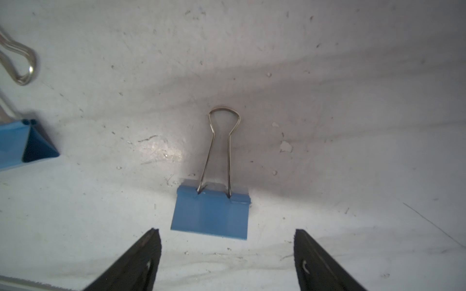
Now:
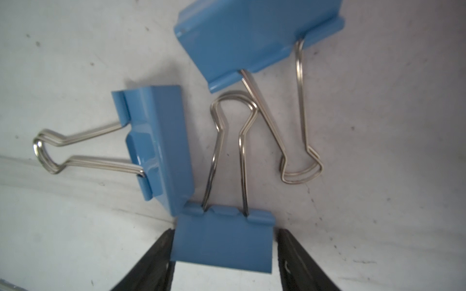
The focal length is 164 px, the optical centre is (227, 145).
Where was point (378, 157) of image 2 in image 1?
[68, 30]
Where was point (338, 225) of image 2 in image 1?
[94, 109]
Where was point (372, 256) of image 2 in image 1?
[144, 128]
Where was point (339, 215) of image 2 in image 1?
[87, 99]
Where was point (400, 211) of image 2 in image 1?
[127, 72]
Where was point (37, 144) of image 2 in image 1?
out of view
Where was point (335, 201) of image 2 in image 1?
[73, 87]
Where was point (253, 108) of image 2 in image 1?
moved
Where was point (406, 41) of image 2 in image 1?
out of view
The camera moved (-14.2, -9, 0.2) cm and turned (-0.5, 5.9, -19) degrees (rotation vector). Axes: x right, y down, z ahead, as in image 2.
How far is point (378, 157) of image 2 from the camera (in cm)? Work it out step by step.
Same point in image 1: (68, 30)
Lens distortion: small, but non-square pixels can throw off triangulation
Depth by eye: about 7.7 cm
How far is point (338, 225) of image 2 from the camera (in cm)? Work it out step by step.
Same point in image 1: (94, 109)
Lens distortion: small, but non-square pixels can throw off triangulation
Depth by eye: about 9.0 cm
